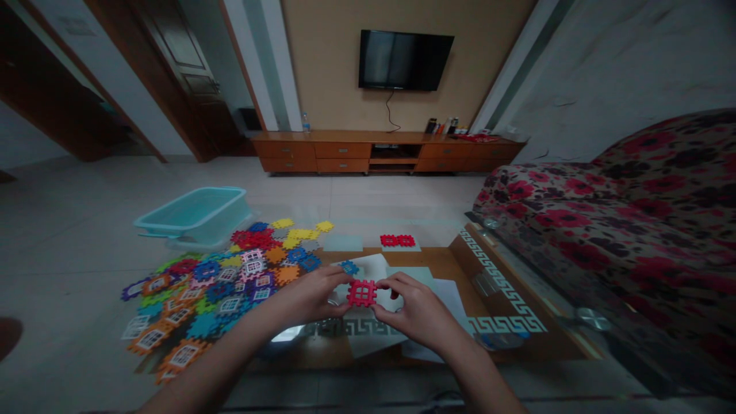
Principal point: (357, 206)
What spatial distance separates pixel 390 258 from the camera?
0.918m

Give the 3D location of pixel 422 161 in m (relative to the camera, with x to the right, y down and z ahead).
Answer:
(0.631, -0.582, 1.739)

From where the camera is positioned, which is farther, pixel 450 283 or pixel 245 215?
pixel 450 283

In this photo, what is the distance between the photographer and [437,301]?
256mm

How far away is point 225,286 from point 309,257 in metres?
0.208

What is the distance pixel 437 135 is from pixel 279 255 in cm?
229.1

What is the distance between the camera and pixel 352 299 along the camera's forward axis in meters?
0.314

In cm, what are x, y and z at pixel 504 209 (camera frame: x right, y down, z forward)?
(83.7, 2.2, 101.9)

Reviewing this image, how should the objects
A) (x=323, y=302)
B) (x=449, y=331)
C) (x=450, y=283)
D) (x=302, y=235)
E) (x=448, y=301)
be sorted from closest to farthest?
1. (x=449, y=331)
2. (x=323, y=302)
3. (x=302, y=235)
4. (x=448, y=301)
5. (x=450, y=283)

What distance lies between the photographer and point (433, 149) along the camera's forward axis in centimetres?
170.2

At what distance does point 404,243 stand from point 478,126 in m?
2.185

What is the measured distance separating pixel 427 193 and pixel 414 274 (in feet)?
4.461

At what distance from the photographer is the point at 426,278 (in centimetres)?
49.5

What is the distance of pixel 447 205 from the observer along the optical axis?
1.529 m

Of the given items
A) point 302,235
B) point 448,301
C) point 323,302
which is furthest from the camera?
point 448,301

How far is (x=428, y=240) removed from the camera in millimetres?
1056

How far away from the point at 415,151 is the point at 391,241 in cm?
185.9

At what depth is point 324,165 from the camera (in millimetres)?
1771

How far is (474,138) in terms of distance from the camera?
5.762ft

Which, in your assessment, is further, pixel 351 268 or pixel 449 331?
pixel 351 268

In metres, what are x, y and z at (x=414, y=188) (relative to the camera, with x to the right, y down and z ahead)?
(0.551, -0.224, 1.757)

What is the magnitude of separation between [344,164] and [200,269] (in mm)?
1548

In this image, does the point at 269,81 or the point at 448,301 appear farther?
the point at 269,81
